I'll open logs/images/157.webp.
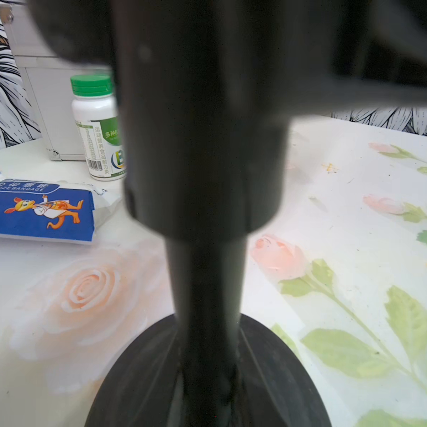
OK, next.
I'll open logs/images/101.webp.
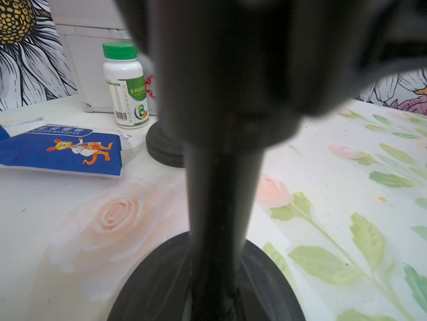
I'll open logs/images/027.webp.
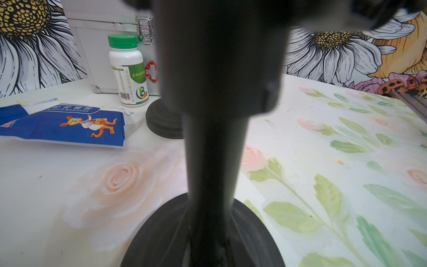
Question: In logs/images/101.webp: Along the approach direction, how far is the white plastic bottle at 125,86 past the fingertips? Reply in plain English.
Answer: 7.9 inches ahead.

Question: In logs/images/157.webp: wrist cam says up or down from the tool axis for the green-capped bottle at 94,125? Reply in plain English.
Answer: The gripper should go up.

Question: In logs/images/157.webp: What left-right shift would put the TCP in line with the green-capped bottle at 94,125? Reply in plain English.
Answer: 5.0 inches left to line up with the green-capped bottle at 94,125.

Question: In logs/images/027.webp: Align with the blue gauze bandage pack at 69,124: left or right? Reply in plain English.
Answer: Hmm, left.

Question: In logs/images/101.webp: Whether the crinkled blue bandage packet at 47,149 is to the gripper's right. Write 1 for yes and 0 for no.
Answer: 0

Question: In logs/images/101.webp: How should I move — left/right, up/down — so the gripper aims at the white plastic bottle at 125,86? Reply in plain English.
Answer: The offset is 4.8 inches left and 2.2 inches up.

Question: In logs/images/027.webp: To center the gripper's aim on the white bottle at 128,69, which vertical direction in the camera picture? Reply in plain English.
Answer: Up from the camera's view.

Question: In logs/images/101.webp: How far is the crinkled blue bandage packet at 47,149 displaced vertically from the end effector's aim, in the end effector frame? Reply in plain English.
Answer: A correction of 0.5 inches up.

